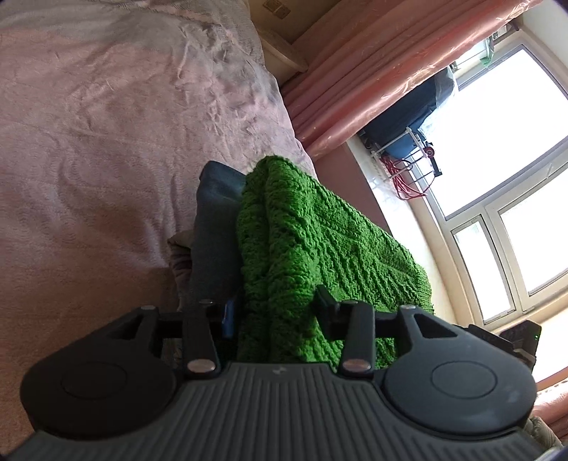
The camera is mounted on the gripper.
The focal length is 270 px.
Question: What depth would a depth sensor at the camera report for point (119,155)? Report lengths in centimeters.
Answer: 24.8 cm

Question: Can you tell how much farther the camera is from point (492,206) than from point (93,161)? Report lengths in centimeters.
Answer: 105.3 cm

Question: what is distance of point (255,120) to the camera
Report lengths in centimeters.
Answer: 50.3 cm

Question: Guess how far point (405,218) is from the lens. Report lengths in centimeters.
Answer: 130.9 cm

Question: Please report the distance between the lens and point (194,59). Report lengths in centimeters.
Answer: 42.7 cm

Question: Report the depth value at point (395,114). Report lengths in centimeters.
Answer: 124.5 cm

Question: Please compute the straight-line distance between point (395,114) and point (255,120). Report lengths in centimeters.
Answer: 107.1 cm

